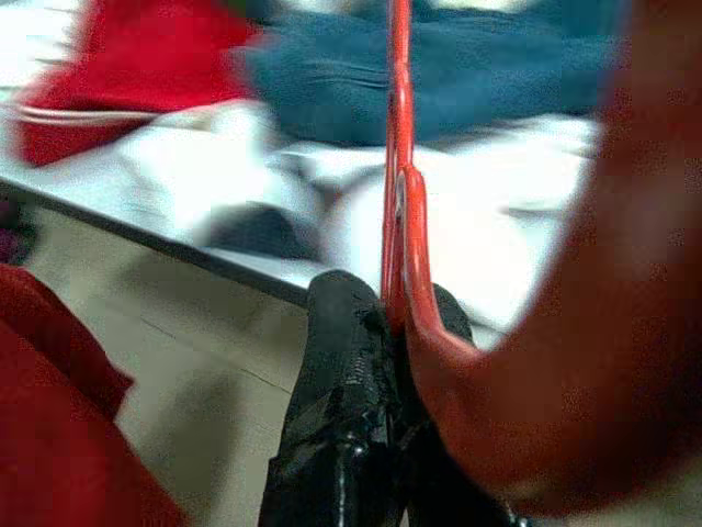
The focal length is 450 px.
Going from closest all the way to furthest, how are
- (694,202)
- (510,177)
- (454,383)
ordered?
(694,202) < (454,383) < (510,177)

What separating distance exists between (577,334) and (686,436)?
0.55 inches

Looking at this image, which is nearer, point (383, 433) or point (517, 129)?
point (383, 433)

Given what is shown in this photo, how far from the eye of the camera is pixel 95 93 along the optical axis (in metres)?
0.300

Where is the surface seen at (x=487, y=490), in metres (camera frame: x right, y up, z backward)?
(0.020, -0.032, -0.062)

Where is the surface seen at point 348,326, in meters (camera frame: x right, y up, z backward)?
(0.000, -0.011, -0.071)

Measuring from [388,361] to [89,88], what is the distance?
32.9 cm

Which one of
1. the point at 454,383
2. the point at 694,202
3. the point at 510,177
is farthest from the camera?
the point at 510,177

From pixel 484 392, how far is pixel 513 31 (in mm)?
278

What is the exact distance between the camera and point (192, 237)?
222 mm

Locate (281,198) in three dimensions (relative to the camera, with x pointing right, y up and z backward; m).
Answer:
(-0.032, 0.030, -0.219)

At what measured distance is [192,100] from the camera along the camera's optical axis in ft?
0.995

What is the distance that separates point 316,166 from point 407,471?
0.168m

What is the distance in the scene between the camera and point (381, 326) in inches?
2.91

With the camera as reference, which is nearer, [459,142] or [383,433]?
[383,433]

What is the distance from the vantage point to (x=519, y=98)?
244mm

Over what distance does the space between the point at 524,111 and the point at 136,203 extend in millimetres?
226

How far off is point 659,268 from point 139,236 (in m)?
0.248

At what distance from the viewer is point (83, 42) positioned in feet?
1.253

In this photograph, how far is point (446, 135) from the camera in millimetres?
226

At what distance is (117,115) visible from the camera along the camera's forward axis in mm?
282

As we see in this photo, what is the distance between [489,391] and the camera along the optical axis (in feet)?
0.211

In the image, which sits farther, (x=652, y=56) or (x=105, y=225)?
(x=105, y=225)
